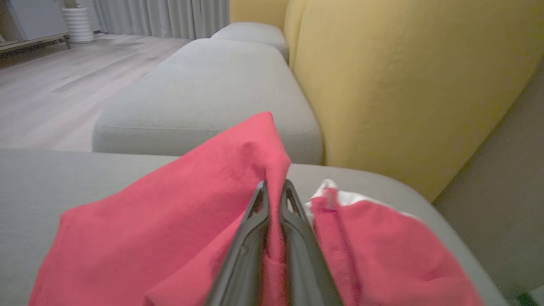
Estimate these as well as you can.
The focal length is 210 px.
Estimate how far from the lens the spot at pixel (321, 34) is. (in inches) The spot at pixel (321, 34) sits about 27.5 inches away.
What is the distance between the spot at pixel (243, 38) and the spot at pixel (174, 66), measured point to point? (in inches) approx 36.6 inches
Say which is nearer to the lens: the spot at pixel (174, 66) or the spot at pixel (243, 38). The spot at pixel (174, 66) is closer.
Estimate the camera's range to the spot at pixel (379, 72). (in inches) Estimated at 14.1 inches.
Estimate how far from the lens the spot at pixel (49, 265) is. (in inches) The spot at pixel (49, 265) sits about 6.0 inches away.
